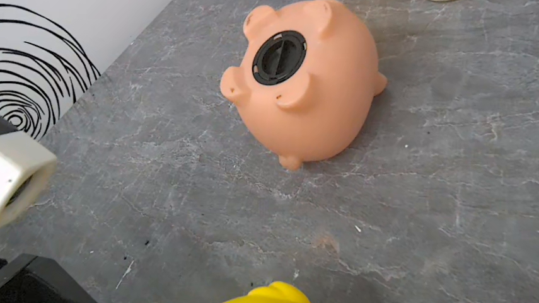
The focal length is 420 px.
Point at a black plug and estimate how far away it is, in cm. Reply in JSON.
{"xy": [278, 54], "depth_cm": 30.7}
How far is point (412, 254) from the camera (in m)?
0.270
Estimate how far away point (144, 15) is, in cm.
74.6
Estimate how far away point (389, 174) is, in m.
0.313
